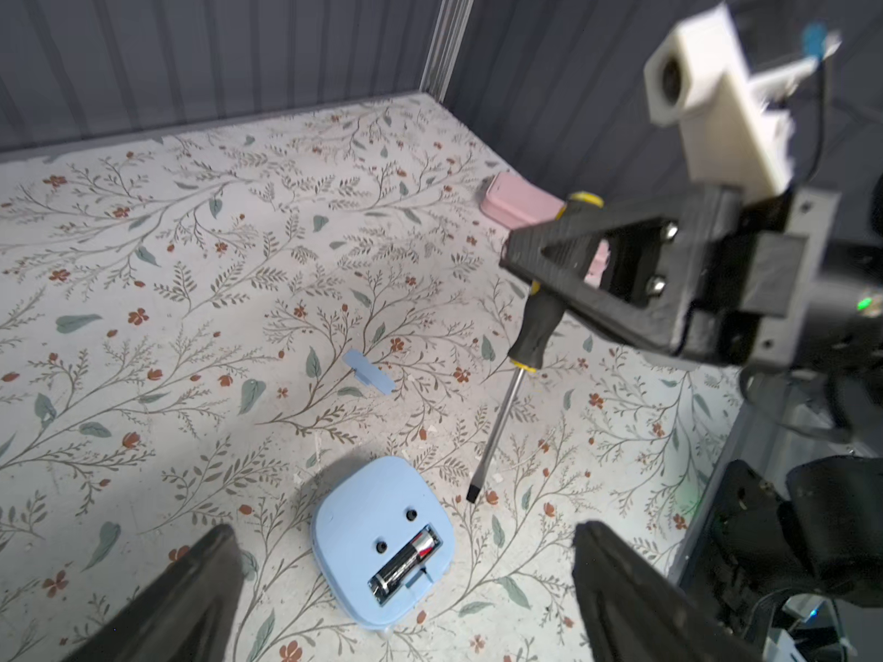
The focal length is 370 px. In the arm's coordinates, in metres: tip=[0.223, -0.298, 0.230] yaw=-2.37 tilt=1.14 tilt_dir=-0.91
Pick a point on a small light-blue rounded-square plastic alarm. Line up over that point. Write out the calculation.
Small light-blue rounded-square plastic alarm: at (366, 504)
Spot straight below the gripper: (334, 597)
Gap right in the picture ~ 0.016 m
Gap up in the picture ~ 0.052 m
Picture right, in the arm's axes = (cos(yaw), sin(yaw)) = (cos(-2.37), sin(-2.37)) = (-0.717, -0.697)
Picture up, in the arm's axes = (-sin(yaw), cos(yaw)) = (0.697, -0.717)
Move = gap right * picture right + gap up * picture up = 0.016 * (-0.717, -0.697) + 0.052 * (0.697, -0.717) = (0.025, -0.048) m
Target = tip + move = (0.223, -0.298) + (0.025, -0.048) = (0.248, -0.346) m
Length of the move = sqrt(0.025**2 + (-0.048)**2) = 0.054 m
Lined up before moving (within 0.02 m)? 0.054 >= 0.02, so no
